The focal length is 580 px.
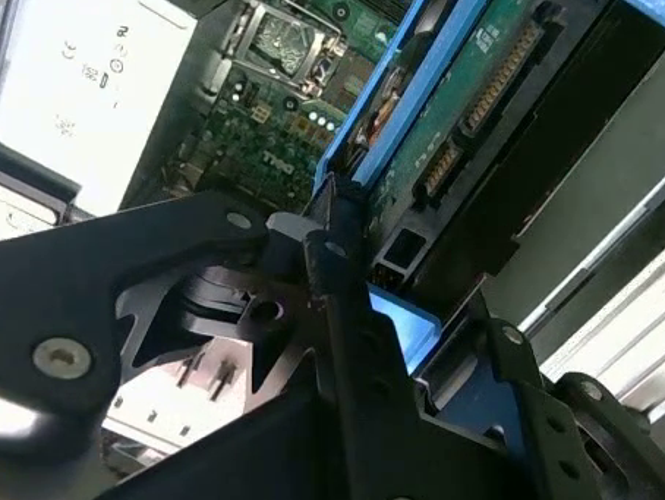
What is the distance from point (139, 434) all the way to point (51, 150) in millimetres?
452

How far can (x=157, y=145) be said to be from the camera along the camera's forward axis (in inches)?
13.64

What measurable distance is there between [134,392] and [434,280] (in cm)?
58.2

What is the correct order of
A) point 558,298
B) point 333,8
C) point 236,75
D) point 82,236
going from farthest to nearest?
point 236,75, point 333,8, point 558,298, point 82,236

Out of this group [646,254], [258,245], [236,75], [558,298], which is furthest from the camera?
[236,75]

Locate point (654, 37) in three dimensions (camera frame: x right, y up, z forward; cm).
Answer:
(5.8, 3.9, 10.4)

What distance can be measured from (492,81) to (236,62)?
330mm

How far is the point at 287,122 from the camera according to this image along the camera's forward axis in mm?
442

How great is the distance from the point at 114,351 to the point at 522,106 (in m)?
0.086

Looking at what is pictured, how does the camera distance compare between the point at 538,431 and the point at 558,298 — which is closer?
the point at 538,431

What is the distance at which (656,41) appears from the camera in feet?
0.342

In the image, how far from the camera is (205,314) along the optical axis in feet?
0.355

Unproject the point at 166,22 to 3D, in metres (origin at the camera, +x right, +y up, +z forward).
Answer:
(-0.077, 0.105, 0.276)

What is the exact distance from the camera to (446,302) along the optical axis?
132 mm

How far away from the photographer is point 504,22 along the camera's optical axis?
11.5cm

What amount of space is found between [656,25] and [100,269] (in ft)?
0.337

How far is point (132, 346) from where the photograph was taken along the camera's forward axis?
3.77 inches

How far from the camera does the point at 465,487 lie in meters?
0.078

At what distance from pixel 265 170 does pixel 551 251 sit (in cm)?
22.4

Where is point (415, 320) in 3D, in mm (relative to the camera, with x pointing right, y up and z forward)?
(18, -15, 127)

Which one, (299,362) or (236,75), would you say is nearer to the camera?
(299,362)

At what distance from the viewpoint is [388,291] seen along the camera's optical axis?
5.14 inches

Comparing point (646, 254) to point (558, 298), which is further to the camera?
point (558, 298)
